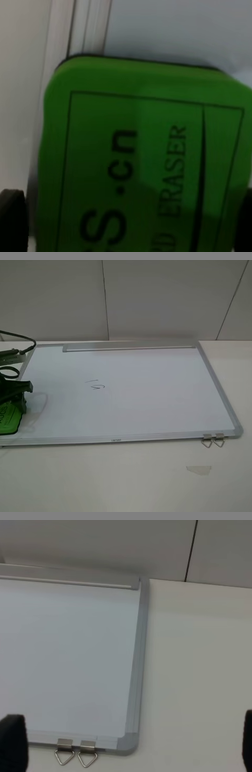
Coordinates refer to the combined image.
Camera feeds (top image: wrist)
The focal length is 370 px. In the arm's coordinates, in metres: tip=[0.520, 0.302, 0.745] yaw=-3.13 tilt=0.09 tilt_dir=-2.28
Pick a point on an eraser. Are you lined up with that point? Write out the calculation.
Eraser: at (148, 157)
Spot straight below the gripper: (131, 200)
Gap right in the picture ~ 0.003 m
Gap up in the picture ~ 0.024 m
Picture right, in the arm's axes = (cos(yaw), sin(yaw)) = (cos(-3.13), sin(-3.13)) = (-1.000, -0.012)
Picture up, in the arm's axes = (-sin(yaw), cos(yaw)) = (0.012, -1.000)
Move = gap right * picture right + gap up * picture up = 0.003 * (-1.000, -0.012) + 0.024 * (0.012, -1.000) = (-0.003, -0.024) m
Target = tip + move = (0.520, 0.302) + (-0.003, -0.024) = (0.517, 0.278) m
Distance to move = sqrt((-0.003)**2 + (-0.024)**2) = 0.024 m
Lined up (within 0.02 m)? 0.024 >= 0.02, so no
